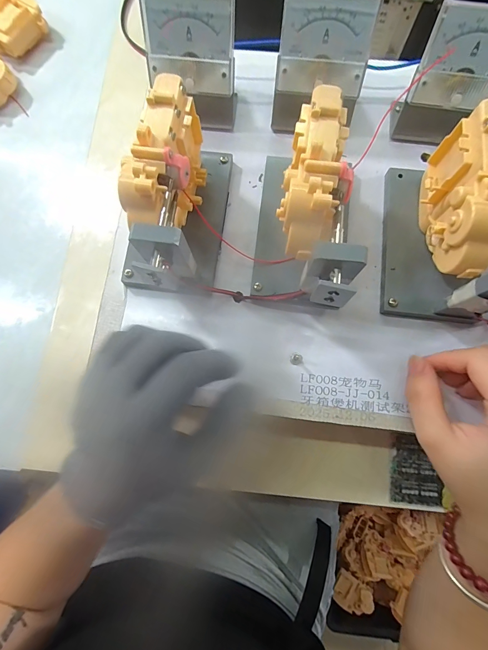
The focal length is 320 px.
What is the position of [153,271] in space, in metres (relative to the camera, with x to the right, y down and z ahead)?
(-0.050, -0.030, 0.177)

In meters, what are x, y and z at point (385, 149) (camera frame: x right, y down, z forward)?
(0.120, -0.149, 0.272)

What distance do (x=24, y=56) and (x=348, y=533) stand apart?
1.077m

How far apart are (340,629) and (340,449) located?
745 millimetres

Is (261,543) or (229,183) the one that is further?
(261,543)

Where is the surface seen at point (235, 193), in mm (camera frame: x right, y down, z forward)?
(-7, -110, 267)

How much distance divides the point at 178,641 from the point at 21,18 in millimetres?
693

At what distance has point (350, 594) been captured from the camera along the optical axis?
2.471ft

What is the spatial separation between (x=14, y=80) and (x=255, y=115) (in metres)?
0.317

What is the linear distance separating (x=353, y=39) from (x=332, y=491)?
352 millimetres

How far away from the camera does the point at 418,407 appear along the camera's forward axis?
0.672 feet

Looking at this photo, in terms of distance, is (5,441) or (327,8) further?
(5,441)

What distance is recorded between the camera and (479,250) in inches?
7.28

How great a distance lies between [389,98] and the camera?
28.2 centimetres

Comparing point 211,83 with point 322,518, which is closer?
point 211,83

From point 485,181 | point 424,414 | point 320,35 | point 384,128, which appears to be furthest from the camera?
point 384,128

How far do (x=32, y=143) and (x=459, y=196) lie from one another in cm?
51.3

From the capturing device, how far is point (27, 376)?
318mm

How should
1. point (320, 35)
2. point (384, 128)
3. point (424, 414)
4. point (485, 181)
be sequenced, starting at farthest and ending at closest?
point (384, 128) → point (320, 35) → point (424, 414) → point (485, 181)

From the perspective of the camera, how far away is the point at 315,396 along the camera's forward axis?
0.232 meters

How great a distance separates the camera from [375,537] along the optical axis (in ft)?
2.590

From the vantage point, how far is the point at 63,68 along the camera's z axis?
40.9 cm

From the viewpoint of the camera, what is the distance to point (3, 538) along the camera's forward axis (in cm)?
26.4
